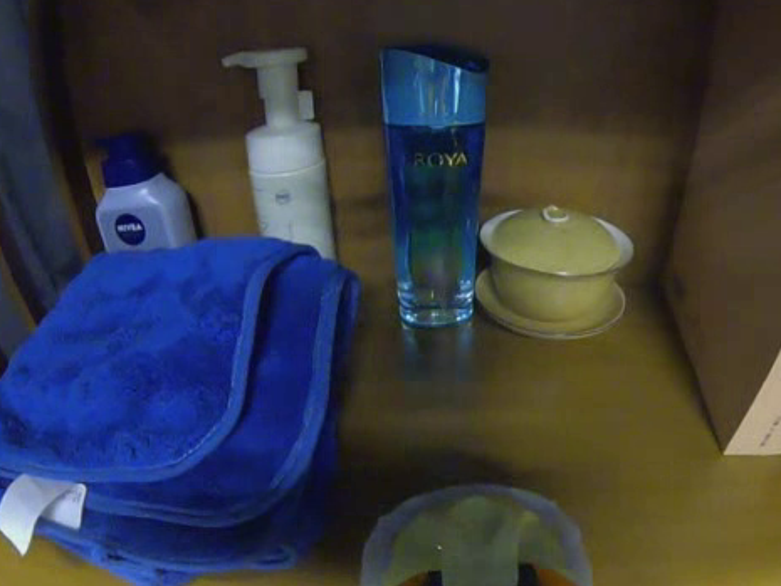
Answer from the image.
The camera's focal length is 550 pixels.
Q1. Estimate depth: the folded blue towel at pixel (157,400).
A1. 19.1 cm.

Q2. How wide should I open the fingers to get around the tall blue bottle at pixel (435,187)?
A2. 4.9 cm.

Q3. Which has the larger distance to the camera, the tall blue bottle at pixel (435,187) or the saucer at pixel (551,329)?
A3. The saucer.

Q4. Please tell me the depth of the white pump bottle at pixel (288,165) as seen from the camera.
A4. 28.7 cm.

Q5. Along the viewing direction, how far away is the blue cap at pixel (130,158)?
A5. 27.9 cm.

